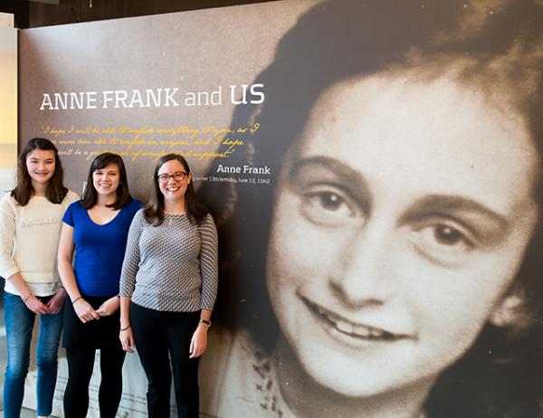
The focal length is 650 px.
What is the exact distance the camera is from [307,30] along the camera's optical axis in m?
2.63

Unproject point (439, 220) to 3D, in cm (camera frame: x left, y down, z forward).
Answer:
(-63, 4, 244)

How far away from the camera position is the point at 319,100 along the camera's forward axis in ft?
8.65

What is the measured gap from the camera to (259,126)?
2785 mm

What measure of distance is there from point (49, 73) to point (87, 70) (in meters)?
0.26

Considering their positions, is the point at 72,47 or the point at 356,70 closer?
the point at 356,70

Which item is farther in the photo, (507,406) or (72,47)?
(72,47)

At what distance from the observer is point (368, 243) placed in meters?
2.57

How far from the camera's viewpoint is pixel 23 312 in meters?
2.96

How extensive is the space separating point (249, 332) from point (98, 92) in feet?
4.53

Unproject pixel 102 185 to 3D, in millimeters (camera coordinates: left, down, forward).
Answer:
(731, -100, 2814)

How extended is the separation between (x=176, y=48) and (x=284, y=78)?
1.90 ft

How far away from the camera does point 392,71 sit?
2.47m

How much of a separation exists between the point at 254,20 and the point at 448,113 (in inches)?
36.5

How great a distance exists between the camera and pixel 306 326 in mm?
2756

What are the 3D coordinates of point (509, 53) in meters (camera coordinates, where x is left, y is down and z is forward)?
(-0.83, -0.54, 2.27)

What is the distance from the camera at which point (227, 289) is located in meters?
2.95

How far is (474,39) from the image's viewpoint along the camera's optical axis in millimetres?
2326

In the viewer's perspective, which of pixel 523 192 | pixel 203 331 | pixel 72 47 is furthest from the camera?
pixel 72 47

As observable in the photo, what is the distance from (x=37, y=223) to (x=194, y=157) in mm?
760

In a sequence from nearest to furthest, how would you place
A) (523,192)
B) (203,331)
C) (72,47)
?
(523,192)
(203,331)
(72,47)

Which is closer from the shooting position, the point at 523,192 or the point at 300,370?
the point at 523,192

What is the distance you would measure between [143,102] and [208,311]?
1.05 metres
